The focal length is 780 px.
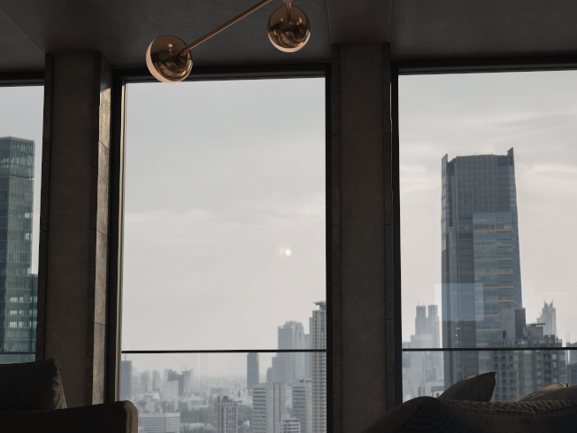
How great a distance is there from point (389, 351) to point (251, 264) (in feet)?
3.77

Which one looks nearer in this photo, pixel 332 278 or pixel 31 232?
pixel 332 278

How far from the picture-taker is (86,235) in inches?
205

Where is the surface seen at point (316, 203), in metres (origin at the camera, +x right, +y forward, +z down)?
(0.19, 5.36, -0.09)

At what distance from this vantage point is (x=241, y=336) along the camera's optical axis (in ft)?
17.1

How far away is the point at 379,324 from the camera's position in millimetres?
4858

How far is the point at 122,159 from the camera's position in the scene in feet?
18.3

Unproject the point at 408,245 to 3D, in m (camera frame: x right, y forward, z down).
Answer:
(0.80, 5.22, 0.19)

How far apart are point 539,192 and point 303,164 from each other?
1.60m

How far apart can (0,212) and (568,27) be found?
397 centimetres

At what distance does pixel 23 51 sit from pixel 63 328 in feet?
6.13

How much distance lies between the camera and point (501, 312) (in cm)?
505

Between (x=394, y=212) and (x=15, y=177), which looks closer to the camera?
(x=394, y=212)

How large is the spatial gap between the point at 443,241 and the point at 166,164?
1971mm

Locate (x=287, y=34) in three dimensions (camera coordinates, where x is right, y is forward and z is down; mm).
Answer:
(-2, 3484, -769)

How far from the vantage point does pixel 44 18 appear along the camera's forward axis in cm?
502

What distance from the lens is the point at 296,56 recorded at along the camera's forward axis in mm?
5467

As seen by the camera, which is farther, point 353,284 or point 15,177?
point 15,177

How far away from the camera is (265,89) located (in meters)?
5.59

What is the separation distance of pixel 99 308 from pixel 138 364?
460 mm

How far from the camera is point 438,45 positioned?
17.3 feet
